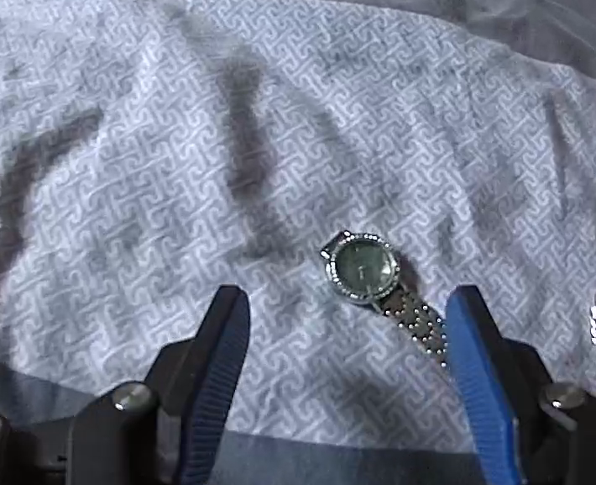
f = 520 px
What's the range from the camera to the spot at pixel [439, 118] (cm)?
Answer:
Around 20.0cm
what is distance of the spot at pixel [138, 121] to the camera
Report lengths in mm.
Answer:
Around 180mm
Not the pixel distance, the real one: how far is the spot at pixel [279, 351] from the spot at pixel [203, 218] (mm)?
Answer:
Around 50mm
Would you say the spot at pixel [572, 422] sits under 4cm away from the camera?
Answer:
No
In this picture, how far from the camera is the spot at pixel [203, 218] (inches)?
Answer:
Around 6.6in
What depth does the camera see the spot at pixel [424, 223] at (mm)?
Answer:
Around 179mm
